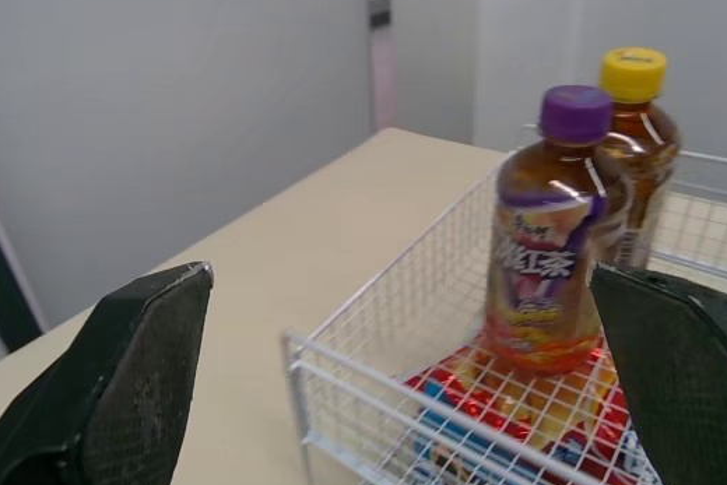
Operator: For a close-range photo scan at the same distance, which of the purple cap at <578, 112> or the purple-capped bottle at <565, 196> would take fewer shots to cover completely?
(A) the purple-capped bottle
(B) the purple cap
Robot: B
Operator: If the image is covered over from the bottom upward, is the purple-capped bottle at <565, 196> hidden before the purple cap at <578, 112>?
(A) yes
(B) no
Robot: A
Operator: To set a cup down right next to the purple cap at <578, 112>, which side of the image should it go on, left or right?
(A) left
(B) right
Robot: B
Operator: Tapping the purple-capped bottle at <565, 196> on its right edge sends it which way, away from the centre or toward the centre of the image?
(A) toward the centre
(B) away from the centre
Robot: A
